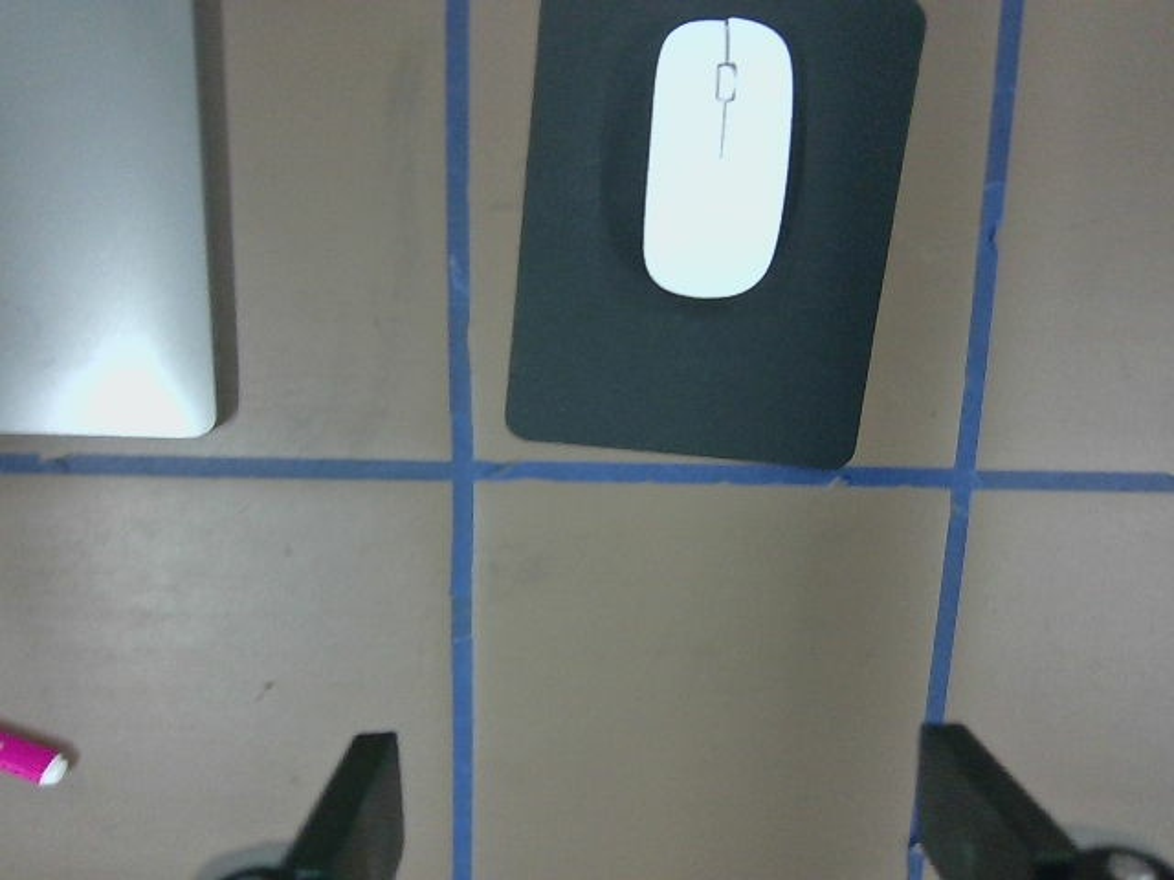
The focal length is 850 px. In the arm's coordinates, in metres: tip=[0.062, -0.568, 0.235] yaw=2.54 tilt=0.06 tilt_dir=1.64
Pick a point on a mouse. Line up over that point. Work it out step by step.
Mouse: at (723, 90)
Where the gripper would land: (599, 493)
Error right in the picture: about 0.052 m
Error up in the picture: about 0.173 m
Picture right, in the arm's axes = (cos(yaw), sin(yaw)) = (cos(2.54), sin(2.54)) = (-0.824, 0.566)
Picture up, in the arm's axes = (-sin(yaw), cos(yaw)) = (-0.566, -0.824)
Move = error right * picture right + error up * picture up = 0.052 * (-0.824, 0.566) + 0.173 * (-0.566, -0.824) = (-0.141, -0.113) m
Target = tip + move = (0.062, -0.568) + (-0.141, -0.113) = (-0.079, -0.681) m
Length of the move = sqrt((-0.141)^2 + (-0.113)^2) = 0.181 m
Lined up before the move (within 0.02 m)? 0.181 >= 0.02, so no
